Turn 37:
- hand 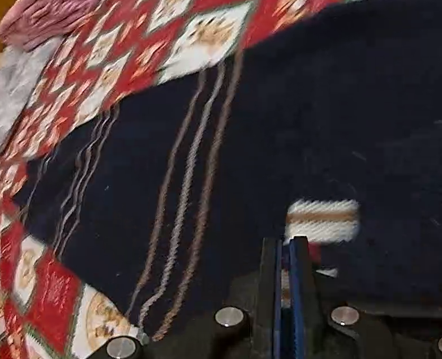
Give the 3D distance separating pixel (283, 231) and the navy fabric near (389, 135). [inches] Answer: 2.5 inches
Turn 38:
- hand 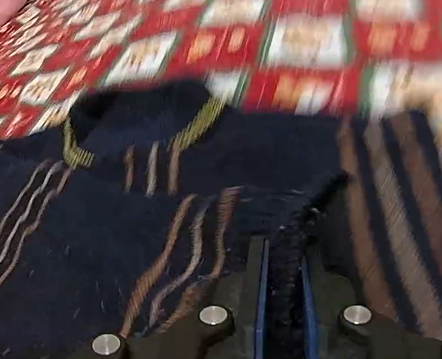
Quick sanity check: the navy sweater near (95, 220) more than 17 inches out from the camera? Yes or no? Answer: No
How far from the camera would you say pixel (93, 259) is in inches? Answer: 7.3 inches
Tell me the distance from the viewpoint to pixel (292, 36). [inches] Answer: 13.0 inches
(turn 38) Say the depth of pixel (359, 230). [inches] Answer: 6.1 inches
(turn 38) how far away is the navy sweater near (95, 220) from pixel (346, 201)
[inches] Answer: 5.8 inches
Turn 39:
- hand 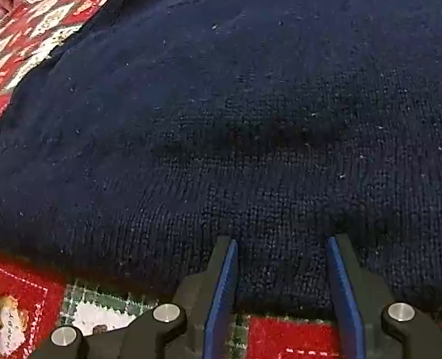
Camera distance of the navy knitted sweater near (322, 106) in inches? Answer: 5.5 inches
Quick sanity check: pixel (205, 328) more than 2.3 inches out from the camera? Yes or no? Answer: Yes
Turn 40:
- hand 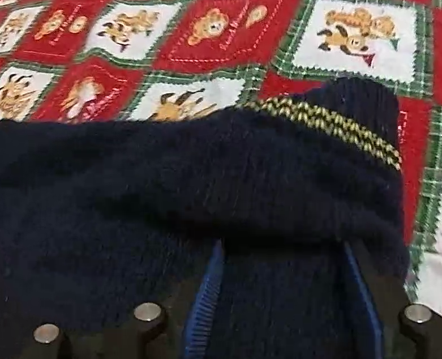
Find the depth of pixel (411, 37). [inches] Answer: 7.2 inches
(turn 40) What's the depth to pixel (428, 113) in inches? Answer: 6.2 inches
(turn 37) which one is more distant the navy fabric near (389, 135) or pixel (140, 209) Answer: Pixel (140, 209)
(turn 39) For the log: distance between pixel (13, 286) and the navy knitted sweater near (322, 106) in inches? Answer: 7.7 inches
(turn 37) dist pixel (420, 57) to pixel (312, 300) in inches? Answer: 4.9 inches
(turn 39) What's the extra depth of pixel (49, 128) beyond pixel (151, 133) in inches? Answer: 1.5 inches
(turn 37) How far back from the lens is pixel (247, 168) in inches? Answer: 7.5 inches
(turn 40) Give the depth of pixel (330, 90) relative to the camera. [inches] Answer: 4.7 inches
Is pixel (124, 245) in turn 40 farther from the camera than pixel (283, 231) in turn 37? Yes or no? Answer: No
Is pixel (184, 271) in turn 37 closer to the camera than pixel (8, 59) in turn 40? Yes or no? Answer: Yes
